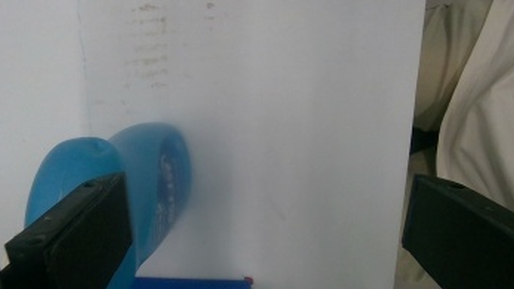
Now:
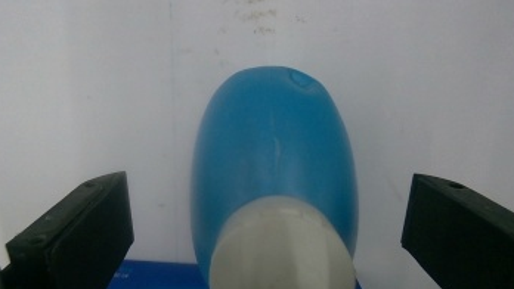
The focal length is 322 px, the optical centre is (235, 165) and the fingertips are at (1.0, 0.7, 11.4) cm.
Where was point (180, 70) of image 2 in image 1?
[95, 116]
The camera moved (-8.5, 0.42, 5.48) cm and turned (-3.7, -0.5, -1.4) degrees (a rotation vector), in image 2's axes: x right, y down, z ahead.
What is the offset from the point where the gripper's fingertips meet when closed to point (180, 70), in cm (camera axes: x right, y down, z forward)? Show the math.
Same point in image 1: (95, 116)
Lens distortion: small
Corrected for the turn = (95, 116) rotated by (3.7, 0.5, 1.4) degrees = (98, 91)
Disparity in x = 98 - 180 = -82 px
Pixels from centre = 98 - 235 = -137 px
Depth = (focal length * move right - pixels from centre * move ahead) / disparity = (322 * (-8.5) - (-137) * 5.48) / (-82) = (-2737 - (-750.76)) / (-82) = -1986.24 / (-82) = 24.2 cm
Right of the camera = (x - centre x) * depth / focal length = (180 - 235) * 24.2 / 322 = -4.1 cm
Down from the camera = (y - centre y) * depth / focal length = (70 - 165) * 24.2 / 322 = -7.1 cm
Offset = (right, down, depth) - fingertips = (-4.1, -7.1, 24.2) - (1.0, 0.7, 11.4) = (-5.1, -7.8, 12.8) cm
If I closed now, would that point be between the fingertips? no
